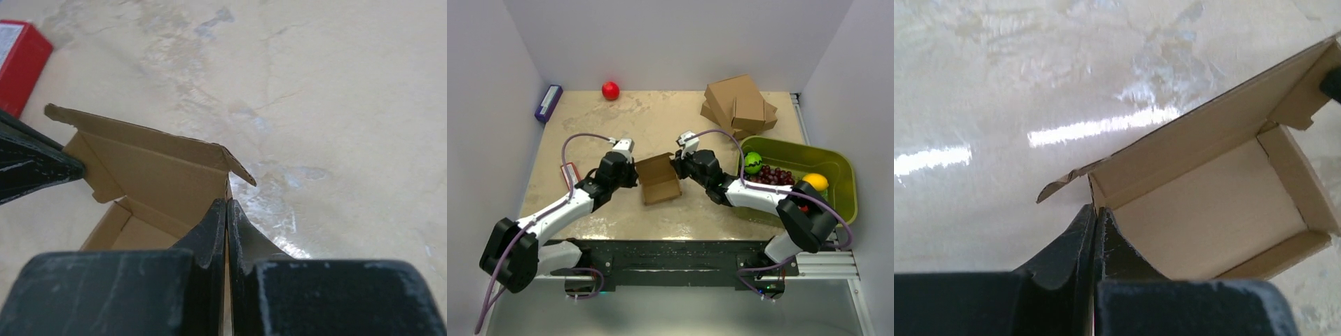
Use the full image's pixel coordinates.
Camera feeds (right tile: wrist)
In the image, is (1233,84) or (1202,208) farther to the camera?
(1233,84)

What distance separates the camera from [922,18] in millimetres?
206

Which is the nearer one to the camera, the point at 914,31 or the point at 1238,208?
the point at 914,31

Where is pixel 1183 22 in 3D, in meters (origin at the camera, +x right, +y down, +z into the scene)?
(0.056, -0.123, 0.260)

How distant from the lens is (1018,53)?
0.730ft

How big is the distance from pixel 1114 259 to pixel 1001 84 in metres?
0.18

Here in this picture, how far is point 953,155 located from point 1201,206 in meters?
0.19

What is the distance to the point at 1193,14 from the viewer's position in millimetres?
262

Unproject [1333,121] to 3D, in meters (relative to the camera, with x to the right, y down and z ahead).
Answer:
(0.211, -0.046, 0.301)

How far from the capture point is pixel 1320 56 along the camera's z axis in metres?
0.14

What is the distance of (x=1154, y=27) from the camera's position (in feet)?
0.83

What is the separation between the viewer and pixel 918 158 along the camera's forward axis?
0.20 m

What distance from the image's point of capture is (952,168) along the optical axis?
8.21 inches

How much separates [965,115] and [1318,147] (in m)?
0.31

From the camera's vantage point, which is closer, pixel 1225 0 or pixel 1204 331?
pixel 1204 331

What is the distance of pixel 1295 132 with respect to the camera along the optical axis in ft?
0.94

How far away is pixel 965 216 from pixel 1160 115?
0.16m
